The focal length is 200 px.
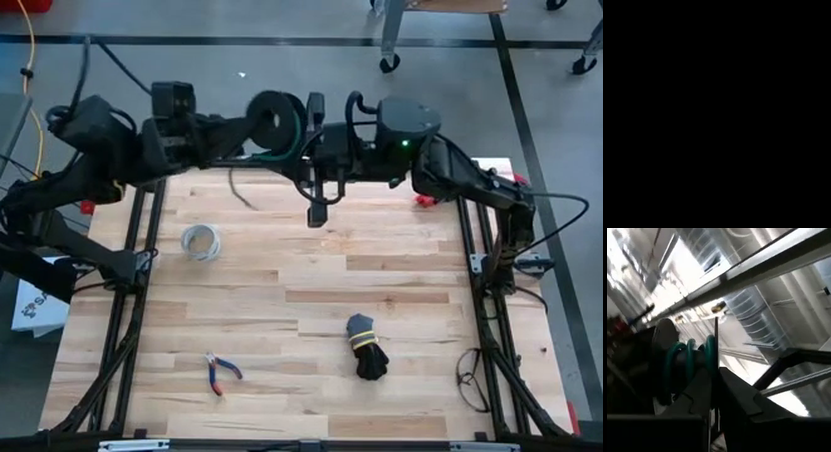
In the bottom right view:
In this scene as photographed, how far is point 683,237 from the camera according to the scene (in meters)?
2.58

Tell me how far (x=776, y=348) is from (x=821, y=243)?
2.05 metres

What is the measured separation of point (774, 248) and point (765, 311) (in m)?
1.62

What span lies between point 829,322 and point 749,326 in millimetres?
983

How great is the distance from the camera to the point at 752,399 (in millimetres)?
70

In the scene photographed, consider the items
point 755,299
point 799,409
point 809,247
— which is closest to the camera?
point 809,247

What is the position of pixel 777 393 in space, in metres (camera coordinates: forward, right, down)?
(0.685, 0.187, 0.174)

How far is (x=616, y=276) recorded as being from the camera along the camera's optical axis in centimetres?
497.3

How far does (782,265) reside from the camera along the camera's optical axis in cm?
129.4

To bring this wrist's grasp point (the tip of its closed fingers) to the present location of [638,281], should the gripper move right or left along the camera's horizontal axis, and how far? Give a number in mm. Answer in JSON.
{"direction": "left", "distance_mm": 2143}

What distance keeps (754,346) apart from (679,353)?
3457 millimetres

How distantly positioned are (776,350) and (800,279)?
3.594ft

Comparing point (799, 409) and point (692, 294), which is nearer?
point (692, 294)

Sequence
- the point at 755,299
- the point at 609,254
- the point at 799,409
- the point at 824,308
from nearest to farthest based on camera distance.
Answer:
1. the point at 824,308
2. the point at 755,299
3. the point at 799,409
4. the point at 609,254

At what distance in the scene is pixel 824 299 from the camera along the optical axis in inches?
88.67

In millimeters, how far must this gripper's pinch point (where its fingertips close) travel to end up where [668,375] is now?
27

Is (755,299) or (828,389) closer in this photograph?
(828,389)

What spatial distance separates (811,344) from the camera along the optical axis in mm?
2841

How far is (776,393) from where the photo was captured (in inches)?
26.99

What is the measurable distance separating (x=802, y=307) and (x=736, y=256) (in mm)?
990

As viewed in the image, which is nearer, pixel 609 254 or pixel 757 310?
pixel 757 310

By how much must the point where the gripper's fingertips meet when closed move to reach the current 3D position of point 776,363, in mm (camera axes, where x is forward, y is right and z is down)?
(653, 210, 67)

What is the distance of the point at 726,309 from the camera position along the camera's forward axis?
3.70 meters

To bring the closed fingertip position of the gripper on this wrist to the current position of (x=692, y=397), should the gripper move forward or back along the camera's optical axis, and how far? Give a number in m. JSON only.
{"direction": "back", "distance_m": 0.041}

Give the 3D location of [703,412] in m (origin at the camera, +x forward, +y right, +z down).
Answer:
(0.060, -0.005, 0.022)

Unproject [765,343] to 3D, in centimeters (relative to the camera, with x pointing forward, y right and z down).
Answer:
(300.5, 65.2, 5.0)

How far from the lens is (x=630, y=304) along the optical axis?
16.868ft
